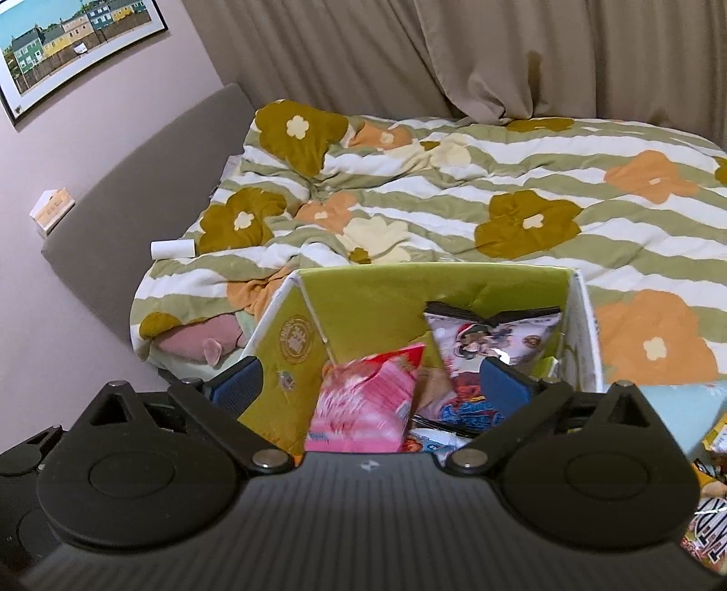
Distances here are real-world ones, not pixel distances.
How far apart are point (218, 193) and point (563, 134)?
110.6 cm

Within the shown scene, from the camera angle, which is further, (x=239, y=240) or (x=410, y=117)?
(x=410, y=117)

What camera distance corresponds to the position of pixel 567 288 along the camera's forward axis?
8.44 inches

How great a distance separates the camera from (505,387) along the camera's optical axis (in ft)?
0.35

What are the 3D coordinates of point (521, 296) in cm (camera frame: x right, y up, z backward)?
(11.7, -0.7, -23.8)

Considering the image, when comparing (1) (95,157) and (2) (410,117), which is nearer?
(1) (95,157)

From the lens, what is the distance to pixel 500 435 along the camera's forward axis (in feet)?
0.21

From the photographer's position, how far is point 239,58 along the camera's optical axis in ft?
3.63

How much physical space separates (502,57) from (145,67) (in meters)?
1.26

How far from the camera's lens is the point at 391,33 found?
0.92 metres

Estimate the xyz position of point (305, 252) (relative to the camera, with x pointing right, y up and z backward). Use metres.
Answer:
(-0.145, 0.078, -0.773)

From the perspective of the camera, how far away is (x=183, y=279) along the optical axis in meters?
0.75

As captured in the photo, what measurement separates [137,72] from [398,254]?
117.5 centimetres

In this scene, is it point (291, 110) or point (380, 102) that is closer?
point (291, 110)

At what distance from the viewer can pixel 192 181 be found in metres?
1.07

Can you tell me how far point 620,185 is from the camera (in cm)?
65.8

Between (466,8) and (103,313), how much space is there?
4.848 ft

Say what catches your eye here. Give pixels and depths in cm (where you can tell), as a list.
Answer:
- box (431, 273): 26.4 cm
- grey headboard (137, 182): 89.6 cm
- flowered quilt (522, 191): 74.9 cm
- pink packet (368, 405)
- white packet (496, 336)
